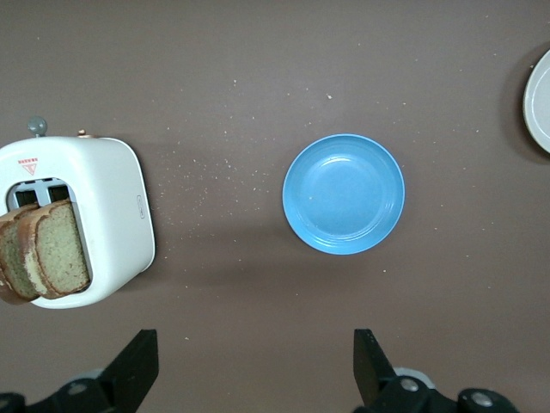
the blue plate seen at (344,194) separation from fingertips - 42 centimeters
the toaster L-R distance from jaws - left by 21 centimeters
fingertips to the toaster along approach axis - 27 centimeters
TCP vertical move in camera frame for the toaster - up
